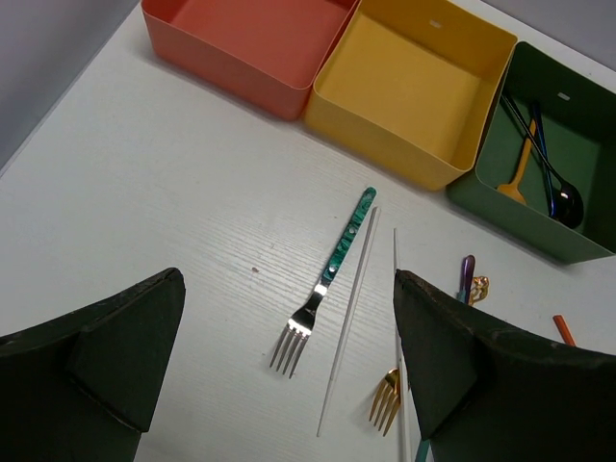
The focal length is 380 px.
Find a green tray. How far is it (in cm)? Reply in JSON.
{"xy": [578, 108], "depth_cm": 47.1}
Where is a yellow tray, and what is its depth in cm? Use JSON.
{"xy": [405, 89], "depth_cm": 46.3}
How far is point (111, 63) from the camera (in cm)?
40.0
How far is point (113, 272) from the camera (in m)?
0.345
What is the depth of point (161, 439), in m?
0.316
